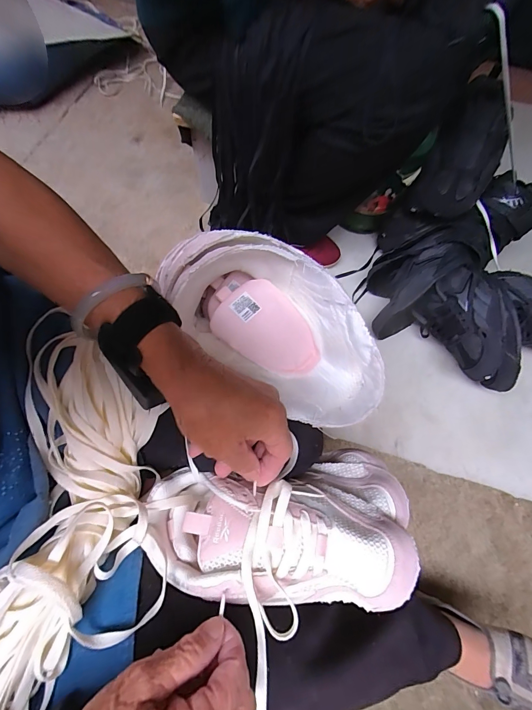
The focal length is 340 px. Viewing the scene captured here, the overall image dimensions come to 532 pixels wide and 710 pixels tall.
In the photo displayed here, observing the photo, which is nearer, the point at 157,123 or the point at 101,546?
the point at 101,546

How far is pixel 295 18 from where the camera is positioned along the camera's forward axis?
43.6 centimetres

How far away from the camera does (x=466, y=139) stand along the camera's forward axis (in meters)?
0.58

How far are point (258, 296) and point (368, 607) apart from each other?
0.965 feet

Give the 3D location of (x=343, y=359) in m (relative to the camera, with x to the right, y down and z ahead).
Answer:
(0.074, 0.004, 0.328)

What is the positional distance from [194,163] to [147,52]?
512 mm

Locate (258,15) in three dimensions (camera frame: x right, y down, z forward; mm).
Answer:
(-10, -438, 440)

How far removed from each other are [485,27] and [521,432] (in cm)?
64.6

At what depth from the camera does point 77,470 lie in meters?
0.29

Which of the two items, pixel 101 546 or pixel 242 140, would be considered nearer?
pixel 101 546

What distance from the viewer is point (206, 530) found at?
27.1 centimetres

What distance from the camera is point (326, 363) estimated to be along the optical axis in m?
0.33

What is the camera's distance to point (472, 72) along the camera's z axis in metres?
0.48

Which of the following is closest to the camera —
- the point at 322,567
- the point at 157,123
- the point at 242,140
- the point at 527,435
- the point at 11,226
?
the point at 11,226

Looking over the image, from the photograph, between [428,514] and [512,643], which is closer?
[512,643]

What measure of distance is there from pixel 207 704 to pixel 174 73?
0.80 meters

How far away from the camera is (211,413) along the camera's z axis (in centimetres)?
22.8

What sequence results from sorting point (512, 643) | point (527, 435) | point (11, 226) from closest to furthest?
point (11, 226) < point (512, 643) < point (527, 435)

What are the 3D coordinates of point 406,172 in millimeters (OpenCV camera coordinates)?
(263, -340, 636)

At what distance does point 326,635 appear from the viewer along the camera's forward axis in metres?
0.32

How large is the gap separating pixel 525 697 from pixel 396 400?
0.43 metres

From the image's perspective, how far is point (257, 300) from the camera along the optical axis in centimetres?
35.3

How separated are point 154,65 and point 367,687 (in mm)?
1380
